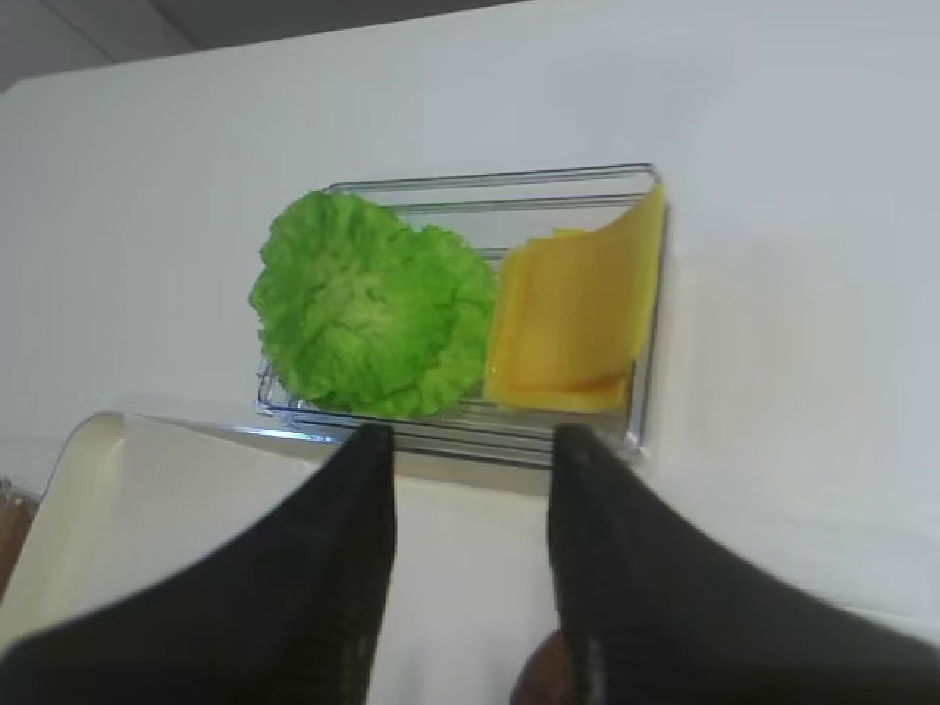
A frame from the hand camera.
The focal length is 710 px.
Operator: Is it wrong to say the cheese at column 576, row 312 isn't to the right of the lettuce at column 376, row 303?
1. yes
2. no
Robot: 1.
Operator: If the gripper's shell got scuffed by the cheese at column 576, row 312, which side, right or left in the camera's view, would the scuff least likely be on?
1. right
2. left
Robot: 2.
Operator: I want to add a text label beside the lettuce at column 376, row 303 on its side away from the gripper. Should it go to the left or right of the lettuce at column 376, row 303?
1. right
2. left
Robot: 2.
